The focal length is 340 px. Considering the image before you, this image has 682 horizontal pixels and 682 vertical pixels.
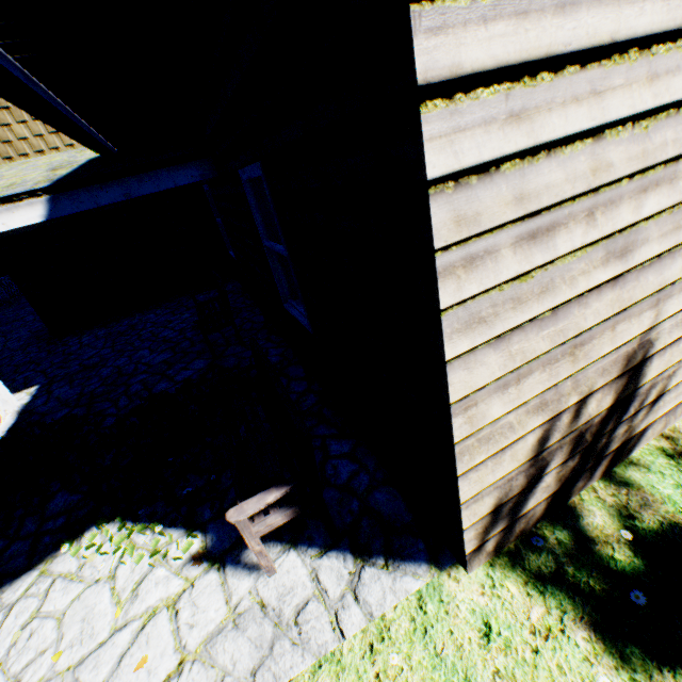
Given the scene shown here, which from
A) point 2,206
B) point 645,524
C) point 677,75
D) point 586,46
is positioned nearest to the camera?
point 586,46

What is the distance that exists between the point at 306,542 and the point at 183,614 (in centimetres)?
93

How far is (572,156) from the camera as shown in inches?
51.0

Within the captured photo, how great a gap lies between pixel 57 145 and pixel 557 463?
11.2 meters

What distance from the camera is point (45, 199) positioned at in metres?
4.40

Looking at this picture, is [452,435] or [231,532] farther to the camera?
[231,532]

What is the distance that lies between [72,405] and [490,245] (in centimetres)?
659

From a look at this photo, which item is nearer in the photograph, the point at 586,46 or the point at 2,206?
the point at 586,46

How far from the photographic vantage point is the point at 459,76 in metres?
1.00

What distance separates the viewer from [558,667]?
5.67 ft

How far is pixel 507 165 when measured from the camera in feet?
3.89

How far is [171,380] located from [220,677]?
13.7 feet

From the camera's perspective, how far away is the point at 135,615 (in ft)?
7.97

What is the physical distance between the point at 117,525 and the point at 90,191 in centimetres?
417

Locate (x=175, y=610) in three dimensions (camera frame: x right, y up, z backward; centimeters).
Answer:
(-117, -189, -240)

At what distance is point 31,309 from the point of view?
1352 cm

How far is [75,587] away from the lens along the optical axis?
2723mm

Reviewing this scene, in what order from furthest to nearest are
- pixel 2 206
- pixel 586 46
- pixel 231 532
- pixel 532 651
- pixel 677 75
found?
pixel 2 206, pixel 231 532, pixel 532 651, pixel 677 75, pixel 586 46

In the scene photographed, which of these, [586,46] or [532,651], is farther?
[532,651]

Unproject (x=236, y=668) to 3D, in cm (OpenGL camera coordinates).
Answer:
(-62, -195, -203)

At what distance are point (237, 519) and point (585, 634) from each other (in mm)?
2009

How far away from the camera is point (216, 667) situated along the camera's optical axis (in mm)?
2055

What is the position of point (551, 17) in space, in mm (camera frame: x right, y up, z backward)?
(653, 1004, -1059)
